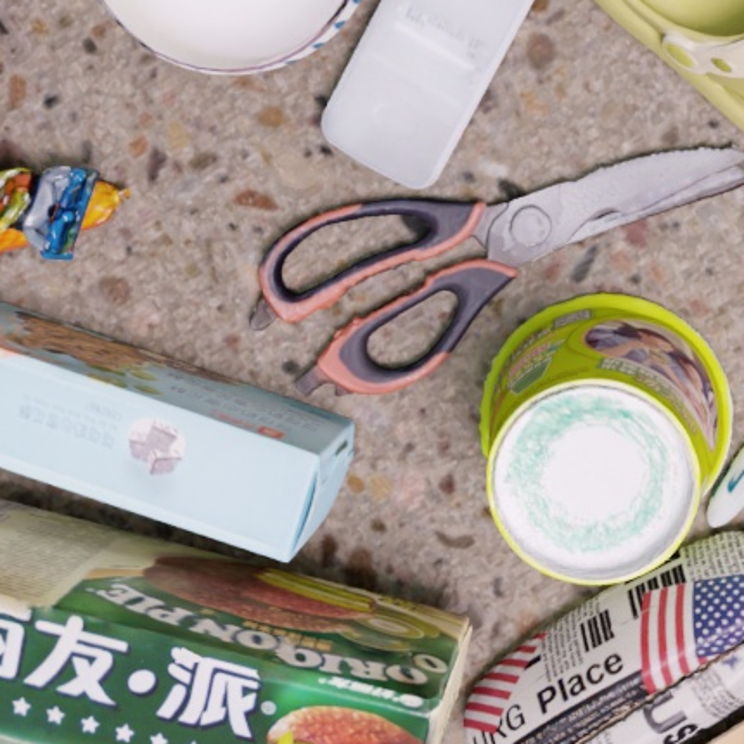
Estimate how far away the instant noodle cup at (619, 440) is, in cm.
64.5
